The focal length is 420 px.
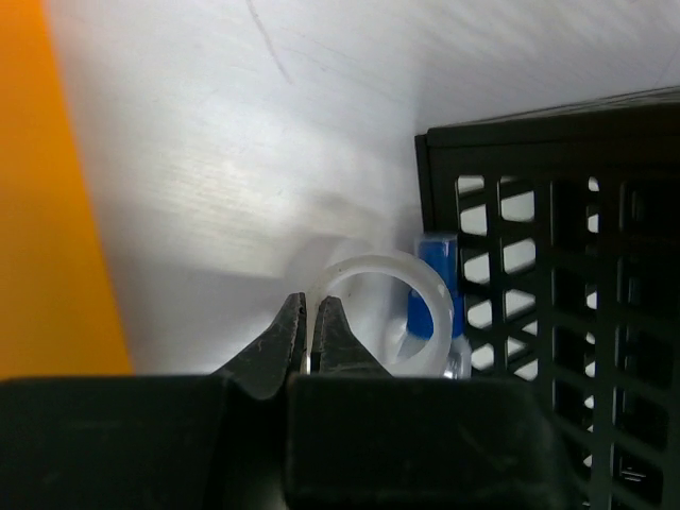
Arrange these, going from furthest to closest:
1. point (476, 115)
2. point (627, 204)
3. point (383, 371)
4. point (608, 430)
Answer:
point (476, 115), point (608, 430), point (627, 204), point (383, 371)

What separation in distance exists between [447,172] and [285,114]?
2.62 inches

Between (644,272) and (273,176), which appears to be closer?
(644,272)

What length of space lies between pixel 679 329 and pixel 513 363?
67 millimetres

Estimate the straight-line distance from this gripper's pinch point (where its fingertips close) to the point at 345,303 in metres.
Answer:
0.02

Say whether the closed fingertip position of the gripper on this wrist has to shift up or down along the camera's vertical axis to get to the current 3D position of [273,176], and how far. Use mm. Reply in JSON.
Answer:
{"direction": "up", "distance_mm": 46}

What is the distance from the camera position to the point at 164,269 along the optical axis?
13.6 centimetres

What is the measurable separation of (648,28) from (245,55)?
228 mm

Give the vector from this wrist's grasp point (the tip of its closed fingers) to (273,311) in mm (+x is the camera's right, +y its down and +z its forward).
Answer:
(-17, 3, 7)

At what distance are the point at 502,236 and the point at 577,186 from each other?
0.105 feet

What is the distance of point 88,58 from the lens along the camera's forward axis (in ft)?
0.38

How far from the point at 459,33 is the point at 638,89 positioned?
0.13m

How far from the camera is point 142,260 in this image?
0.13 metres

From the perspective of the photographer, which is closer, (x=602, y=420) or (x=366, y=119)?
(x=602, y=420)

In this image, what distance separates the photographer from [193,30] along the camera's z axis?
0.416 feet

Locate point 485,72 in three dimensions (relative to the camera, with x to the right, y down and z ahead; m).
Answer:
(0.067, -0.081, 0.180)

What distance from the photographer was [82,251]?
0.408 feet

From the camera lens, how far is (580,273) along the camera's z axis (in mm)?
125

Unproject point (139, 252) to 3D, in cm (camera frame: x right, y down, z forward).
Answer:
(-6.1, -0.2, 13.2)

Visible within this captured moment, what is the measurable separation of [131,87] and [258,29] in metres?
0.04

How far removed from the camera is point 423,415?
32mm

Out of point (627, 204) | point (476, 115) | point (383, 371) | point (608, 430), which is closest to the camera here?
point (383, 371)

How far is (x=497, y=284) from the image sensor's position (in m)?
0.16

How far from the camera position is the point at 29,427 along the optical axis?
3.2 cm

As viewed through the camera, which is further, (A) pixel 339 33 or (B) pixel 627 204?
(A) pixel 339 33

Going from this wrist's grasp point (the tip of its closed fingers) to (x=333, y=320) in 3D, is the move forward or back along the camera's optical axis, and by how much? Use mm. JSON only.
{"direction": "back", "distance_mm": 34}

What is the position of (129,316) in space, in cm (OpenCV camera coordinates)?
(-6.6, 1.8, 13.4)
